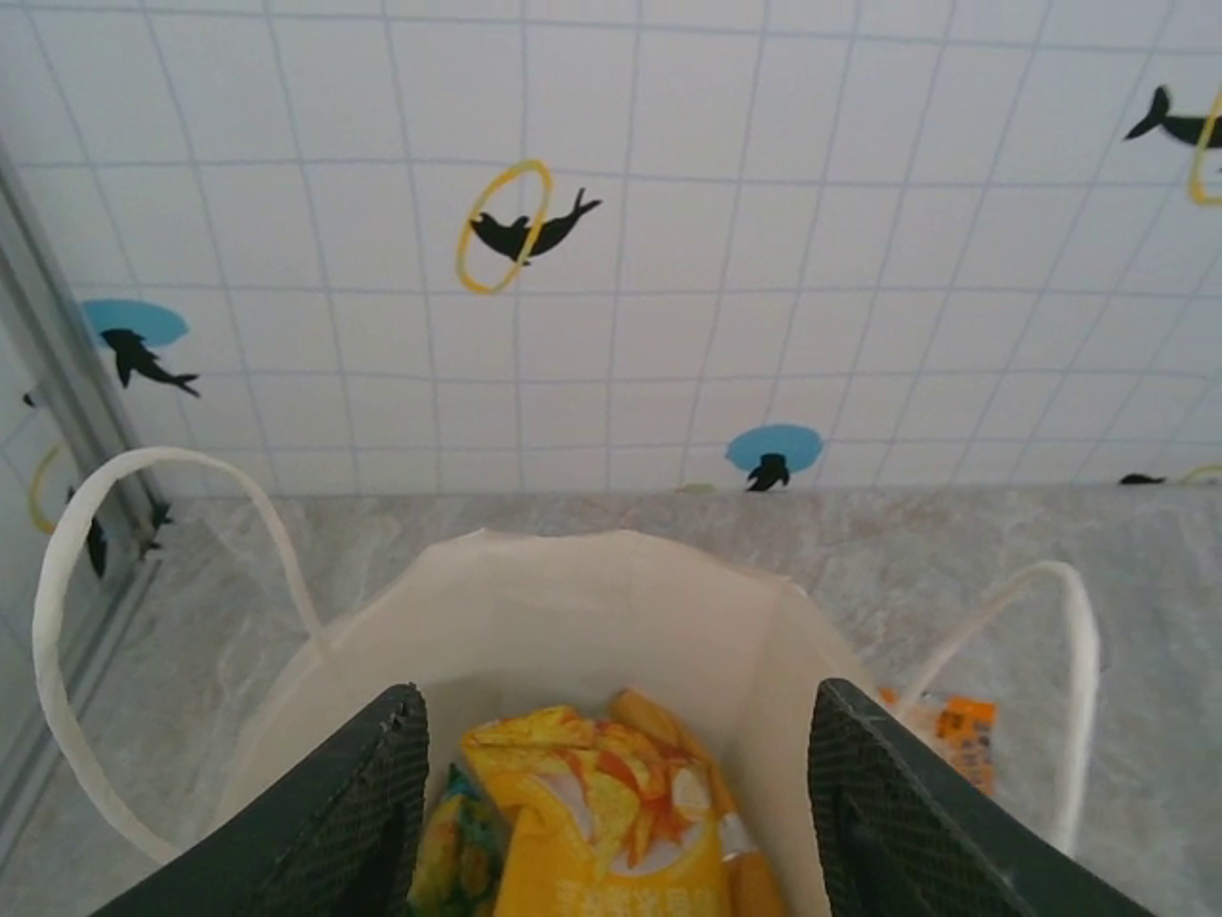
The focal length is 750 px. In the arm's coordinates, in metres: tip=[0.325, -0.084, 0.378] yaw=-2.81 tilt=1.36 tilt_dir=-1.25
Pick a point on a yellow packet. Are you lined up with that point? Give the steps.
Yellow packet: pixel (600, 822)
Spot straight below the gripper: below the picture
Gap right in the picture ≈ 0.005 m
Gap up in the picture ≈ 0.063 m
Picture right, in the arm's axes = (cos(yaw), sin(yaw)) = (cos(-2.81), sin(-2.81)) = (-0.946, -0.326)
Picture up, in the arm's axes = (-sin(yaw), cos(yaw)) = (0.326, -0.946)
Move = gap right × picture right + gap up × picture up = 0.005 × (-0.946, -0.326) + 0.063 × (0.326, -0.946) = (0.016, -0.061) m
New position = tip + move = (0.325, -0.084) + (0.016, -0.061) = (0.341, -0.145) m
Length of the move = √(0.016² + (-0.061)²) = 0.063 m
Lined up (within 0.02 m)? 0.063 ≥ 0.02, so no
